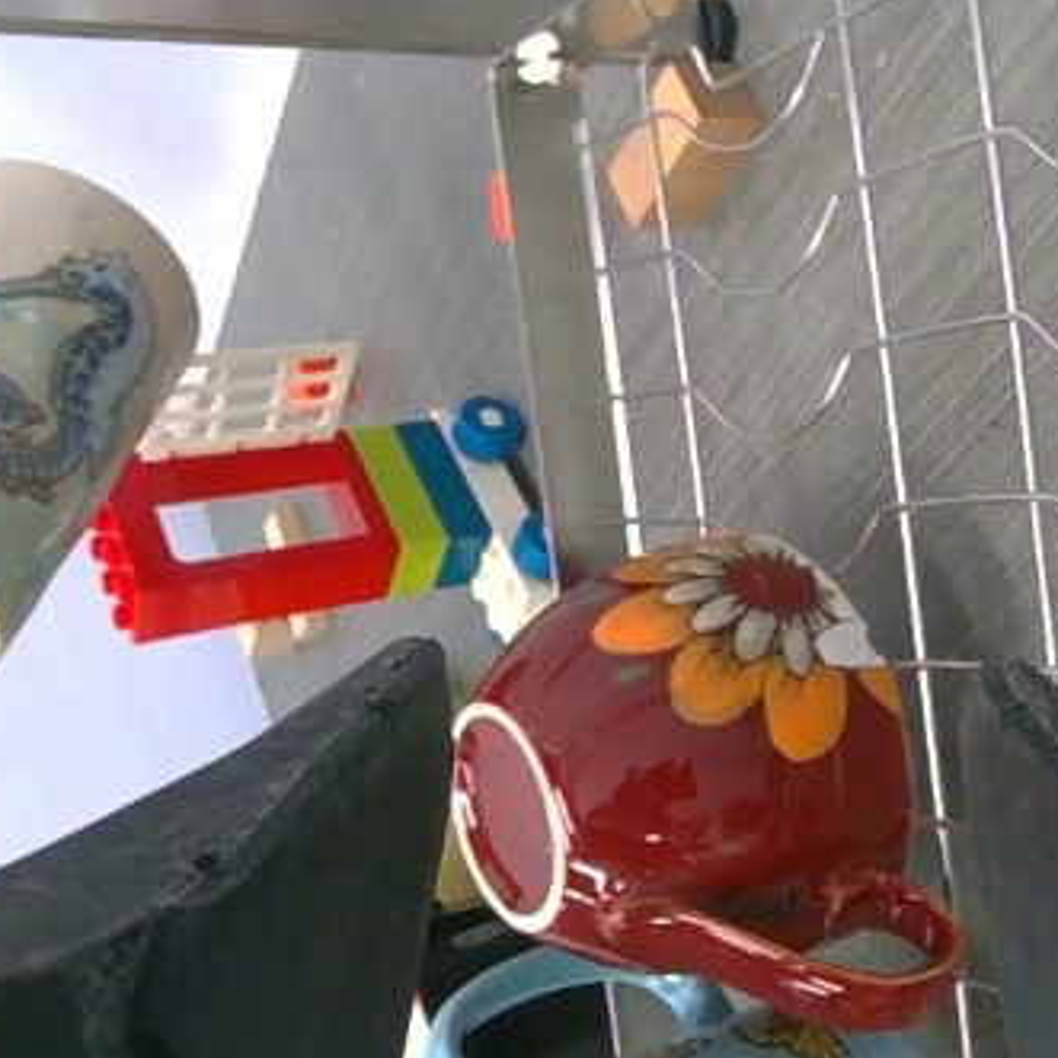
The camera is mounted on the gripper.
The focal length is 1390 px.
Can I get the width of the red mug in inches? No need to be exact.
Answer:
I'd put it at 4 inches.
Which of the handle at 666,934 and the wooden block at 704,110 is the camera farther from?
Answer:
The wooden block, I'd say.
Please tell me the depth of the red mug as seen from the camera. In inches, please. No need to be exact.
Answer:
It's about 12 inches away.
